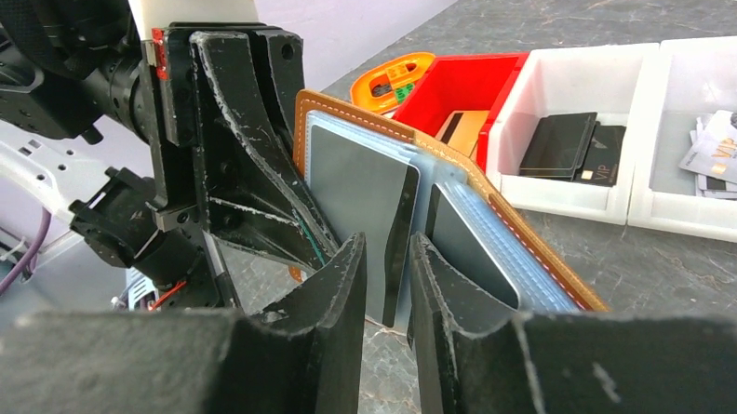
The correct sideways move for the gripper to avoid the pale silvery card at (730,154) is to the left.
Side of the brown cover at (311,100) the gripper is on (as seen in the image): right
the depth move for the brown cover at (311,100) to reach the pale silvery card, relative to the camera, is farther
